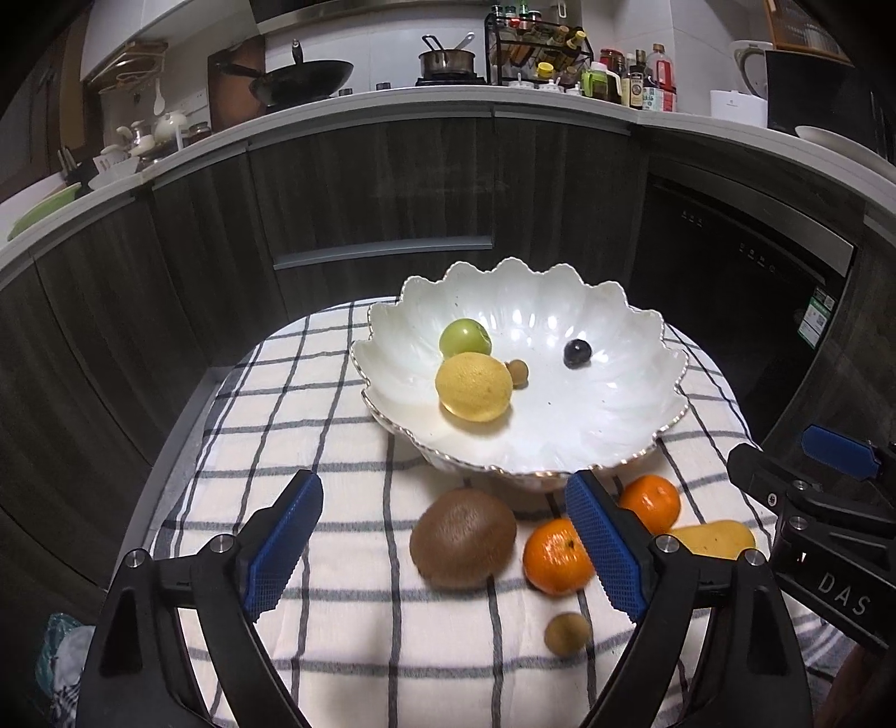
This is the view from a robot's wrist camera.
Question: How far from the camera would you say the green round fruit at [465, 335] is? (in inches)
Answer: approximately 12.1 in

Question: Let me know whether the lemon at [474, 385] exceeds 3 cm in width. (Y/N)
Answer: Y

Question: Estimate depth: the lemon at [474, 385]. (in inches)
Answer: approximately 9.9 in

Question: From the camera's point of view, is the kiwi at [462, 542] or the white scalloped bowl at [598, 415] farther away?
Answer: the white scalloped bowl

